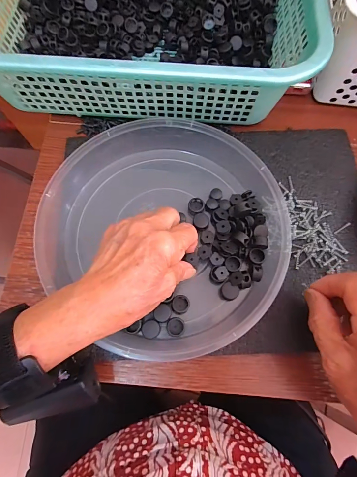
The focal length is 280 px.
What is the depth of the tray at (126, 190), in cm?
28.1
